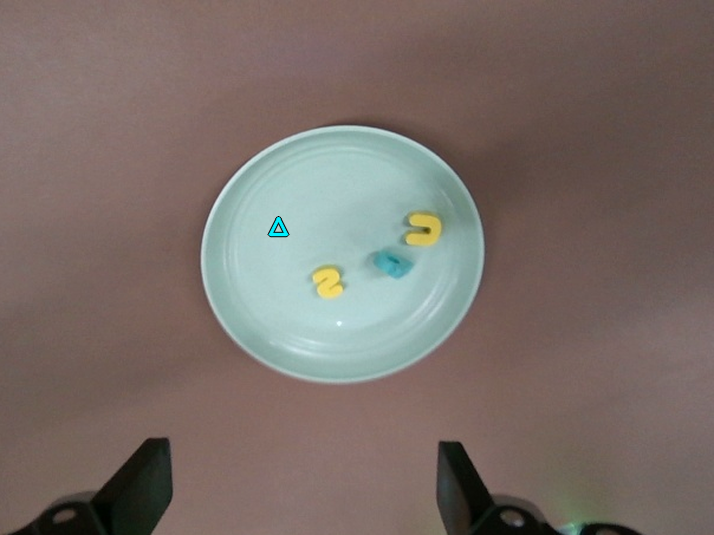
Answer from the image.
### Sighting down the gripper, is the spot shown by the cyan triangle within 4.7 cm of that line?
No

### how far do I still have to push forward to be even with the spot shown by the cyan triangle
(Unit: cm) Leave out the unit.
17.3

